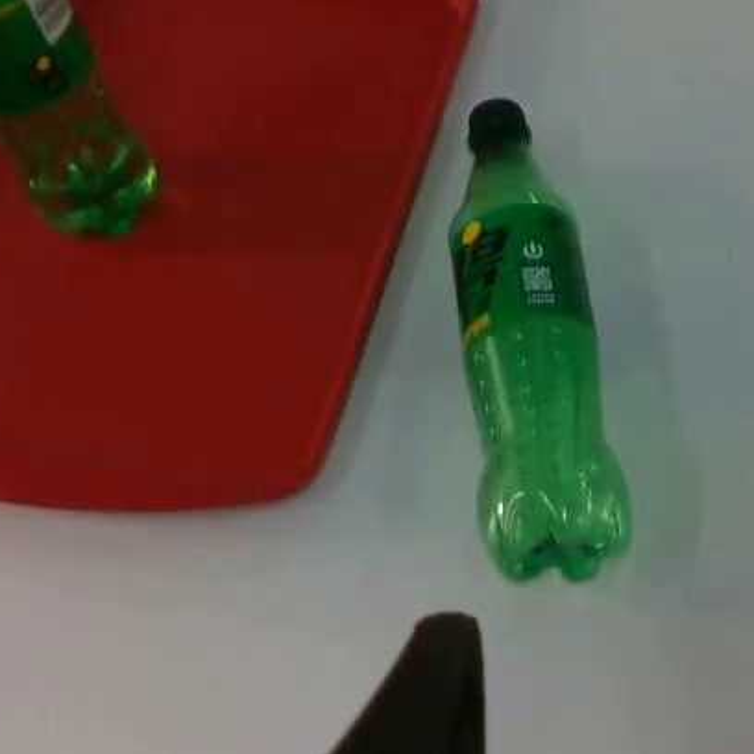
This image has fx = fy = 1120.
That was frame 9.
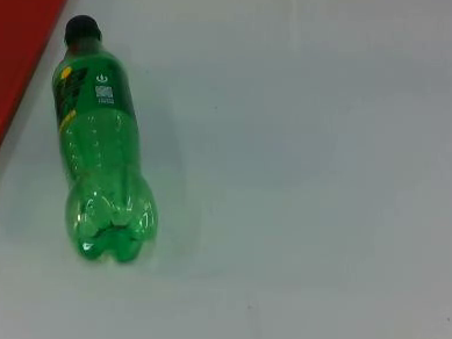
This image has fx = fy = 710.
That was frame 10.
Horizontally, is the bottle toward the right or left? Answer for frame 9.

right

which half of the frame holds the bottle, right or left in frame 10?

left

